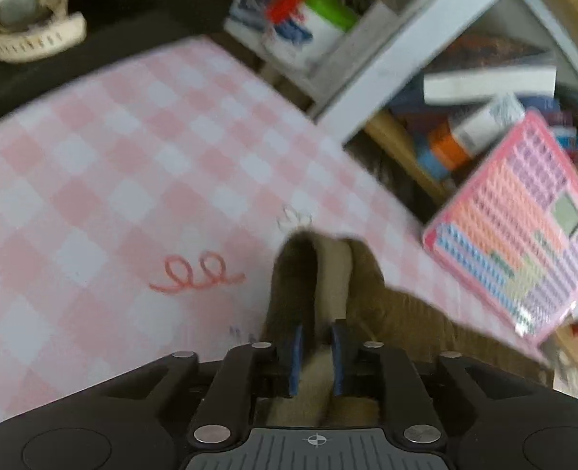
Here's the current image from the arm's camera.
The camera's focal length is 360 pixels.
Question: How far off is the surface at x=550, y=88 from whoever took this picture?
Answer: 29.2 cm

Question: What's the z-distance of the surface at x=168, y=367 from the camera?
Answer: 8.6 cm

Question: With the surface at x=120, y=402 as zero, what's the depth of the surface at x=135, y=366?
Answer: 9.1 cm

